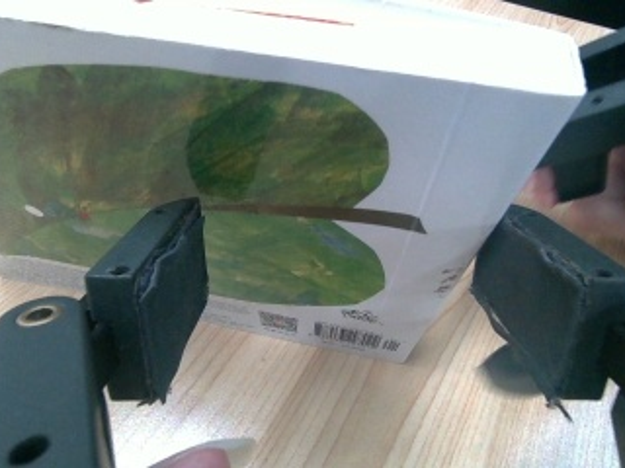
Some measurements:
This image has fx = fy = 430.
Please tell me whether the spot at (495, 104) or the spot at (426, 285) is farther from the camera.
=> The spot at (426, 285) is farther.
the depth at the spot at (327, 180)? (in cm) A rough figure will do.
=> Roughly 9 cm.
The spot at (135, 346): more than 10 cm from the lens or not? (Y/N)
=> N
What's the distance from my viewpoint to the spot at (28, 273)? (in cm) A rough figure will do.
=> Close to 17 cm.
Along the viewing direction, how far away is the spot at (239, 223)? (in cm) A rough figure will do.
=> About 10 cm from the camera.
What's the depth to the spot at (499, 258)? (in cm) A rough figure will do.
=> The camera is 9 cm from the spot at (499, 258).
